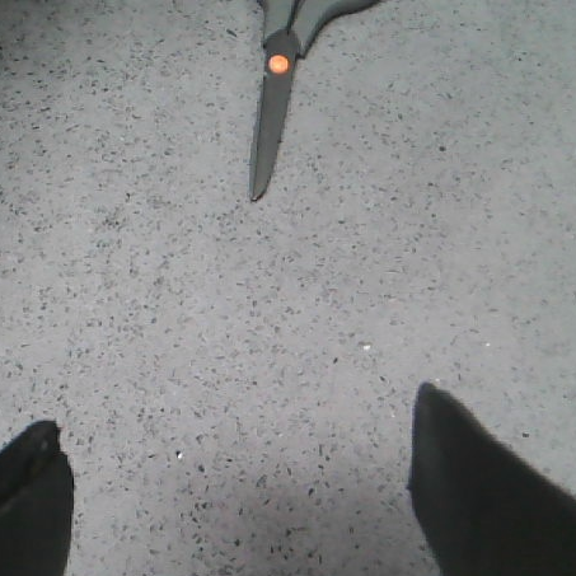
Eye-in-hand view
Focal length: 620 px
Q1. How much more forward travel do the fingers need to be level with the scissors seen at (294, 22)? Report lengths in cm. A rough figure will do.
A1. About 27 cm.

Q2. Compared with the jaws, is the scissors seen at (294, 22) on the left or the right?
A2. Right for the scissors seen at (294, 22).

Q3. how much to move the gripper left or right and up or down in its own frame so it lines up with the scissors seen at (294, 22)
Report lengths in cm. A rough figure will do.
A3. Shift 3 cm right and 9 cm up.

